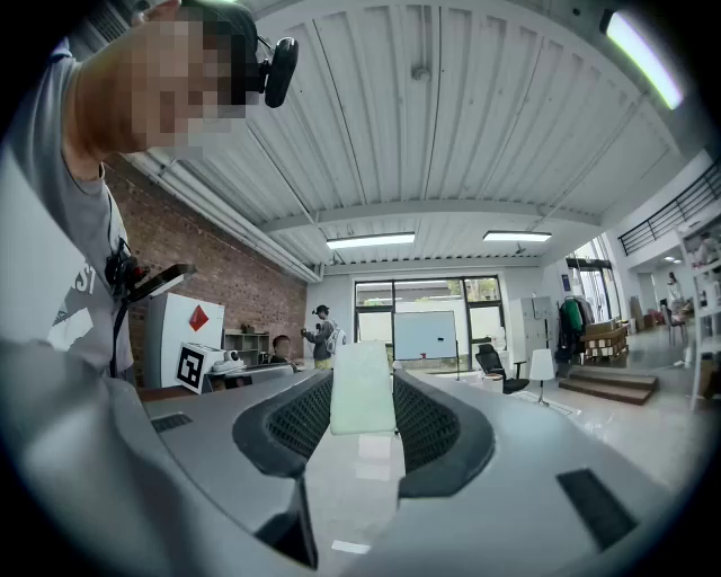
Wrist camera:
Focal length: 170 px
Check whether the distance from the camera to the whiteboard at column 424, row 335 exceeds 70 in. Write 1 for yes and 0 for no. 1
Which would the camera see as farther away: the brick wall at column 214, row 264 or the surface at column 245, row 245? The more distant is the surface at column 245, row 245.
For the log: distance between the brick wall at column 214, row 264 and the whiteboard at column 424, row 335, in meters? Straight line: 3.453 m.
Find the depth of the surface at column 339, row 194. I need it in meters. 1.868 m.
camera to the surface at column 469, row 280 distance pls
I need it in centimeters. About 371.9 cm.
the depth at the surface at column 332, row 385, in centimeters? That's 9.6 cm.
